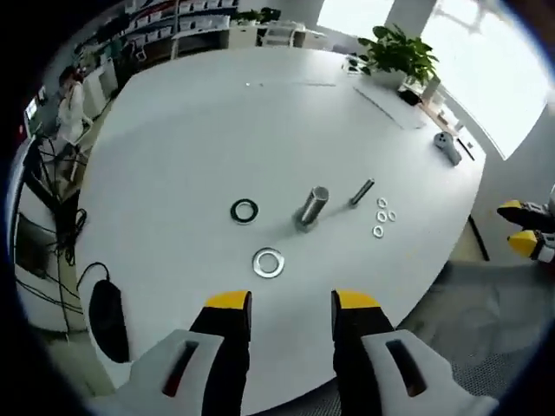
How wide does the hand have to open to take the bright silver steel washer near 268,262? No need to be exact. 4 cm.
depth from camera for the bright silver steel washer near 268,262
No need to be exact. 22 cm.
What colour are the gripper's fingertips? The gripper's fingertips are yellow.
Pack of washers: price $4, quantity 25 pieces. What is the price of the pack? The pack costs $4.
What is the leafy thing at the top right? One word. Plant
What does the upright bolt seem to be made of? Shiny metal
